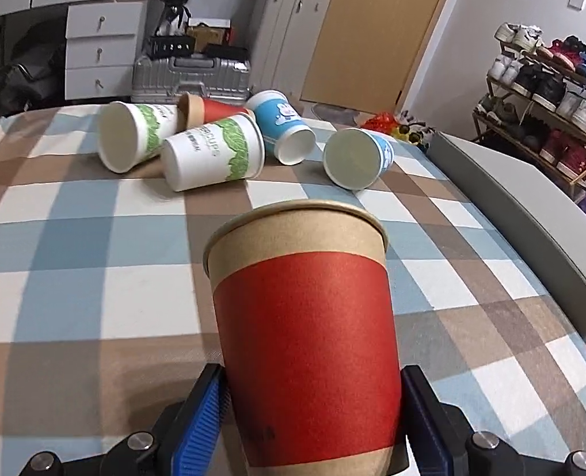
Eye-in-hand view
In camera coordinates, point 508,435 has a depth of 189 mm.
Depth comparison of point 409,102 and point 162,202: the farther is point 409,102.
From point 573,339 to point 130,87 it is 1702 mm.
